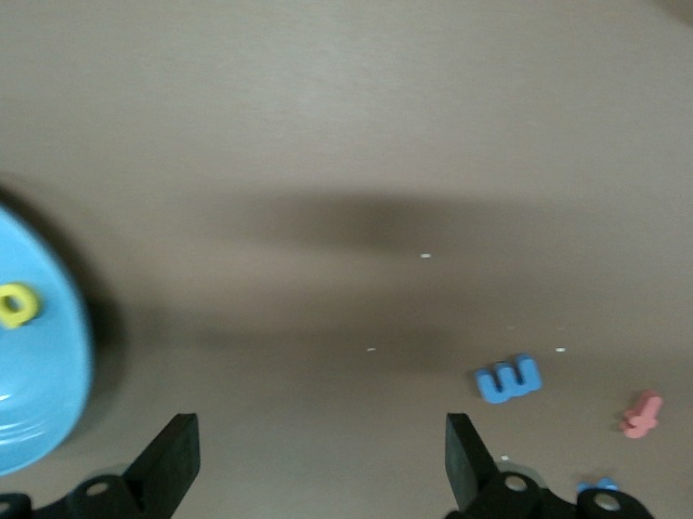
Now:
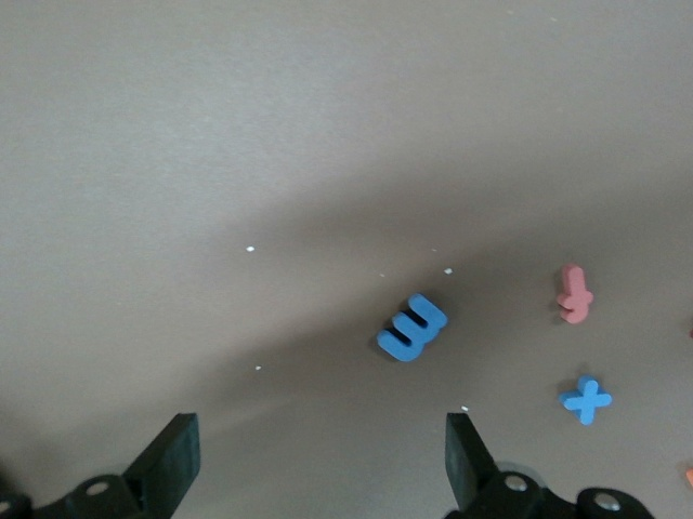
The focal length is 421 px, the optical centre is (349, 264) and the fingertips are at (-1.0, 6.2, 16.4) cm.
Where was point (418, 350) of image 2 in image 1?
[504, 399]
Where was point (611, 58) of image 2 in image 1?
out of view
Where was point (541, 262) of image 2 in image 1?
[631, 379]
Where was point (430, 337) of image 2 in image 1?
[519, 394]
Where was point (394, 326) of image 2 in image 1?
[496, 370]
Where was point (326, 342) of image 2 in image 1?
[437, 356]
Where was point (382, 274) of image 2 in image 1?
[510, 327]
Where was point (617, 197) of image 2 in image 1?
out of view
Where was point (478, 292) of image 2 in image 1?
[572, 377]
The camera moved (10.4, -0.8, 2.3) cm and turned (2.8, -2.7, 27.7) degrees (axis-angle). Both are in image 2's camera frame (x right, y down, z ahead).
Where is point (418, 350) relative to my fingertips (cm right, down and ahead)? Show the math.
In image 1: (504, 399)
Lens distortion: small
With the camera's turn undone = (504, 399) rotated by (-2.8, 2.7, -27.7) degrees = (580, 328)
Parallax in x = 580 − 418 = 162 px
Pixels from centre = 580 − 349 = 231 px
Depth = (focal length × move right − pixels from centre × move ahead) / parallax = (421 × 10.4 − 231 × 2.3) / 162 = (4378.4 − 531.3) / 162 = 3847.1 / 162 = 23.7 cm
Right of the camera = (x − centre x) × depth / focal length = (418 − 349) × 23.7 / 421 = 3.9 cm
Down from the camera = (y − centre y) × depth / focal length = (350 − 264) × 23.7 / 421 = 4.8 cm
Offset = (right, down, depth) − fingertips = (3.9, 4.8, 23.7) − (-1.0, 6.2, 16.4) = (4.9, -1.4, 7.3) cm
If I closed now, would that point be between the fingertips? no
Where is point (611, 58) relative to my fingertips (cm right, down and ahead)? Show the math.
In image 1: out of view, so can't triangulate
Depth ≈ 21.7 cm
Right of the camera = (x − centre x) × depth / focal length = (611 − 349) × 21.7 / 421 = 13.5 cm
Down from the camera = (y − centre y) × depth / focal length = (58 − 264) × 21.7 / 421 = -10.6 cm
Offset = (right, down, depth) − fingertips = (13.5, -10.6, 21.7) − (-1.0, 6.2, 16.4) = (14.5, -16.8, 5.3) cm
If I closed now, would that point be between the fingertips? no
